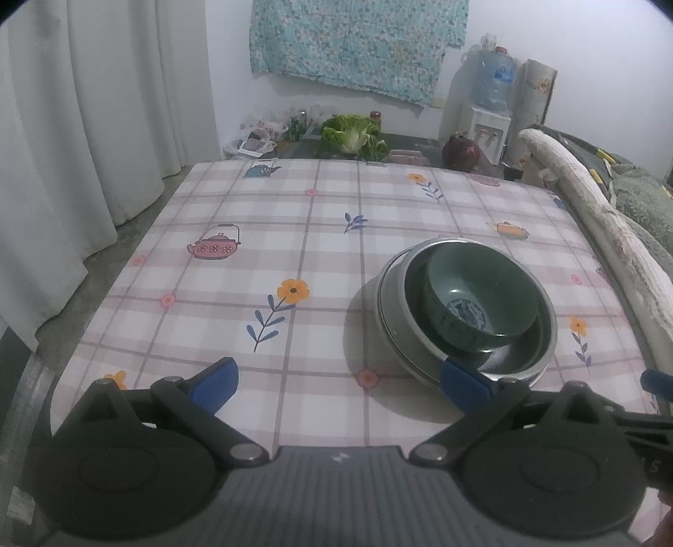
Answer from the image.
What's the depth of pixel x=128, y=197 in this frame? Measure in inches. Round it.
About 47 in.
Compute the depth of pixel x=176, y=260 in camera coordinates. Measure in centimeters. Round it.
About 38 cm.
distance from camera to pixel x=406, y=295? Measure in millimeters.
About 267 mm.
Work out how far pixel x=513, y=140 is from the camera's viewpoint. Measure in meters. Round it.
About 1.71 m.
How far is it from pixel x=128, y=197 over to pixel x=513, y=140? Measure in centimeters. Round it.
About 230 cm.
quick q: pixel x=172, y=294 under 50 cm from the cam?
Yes.
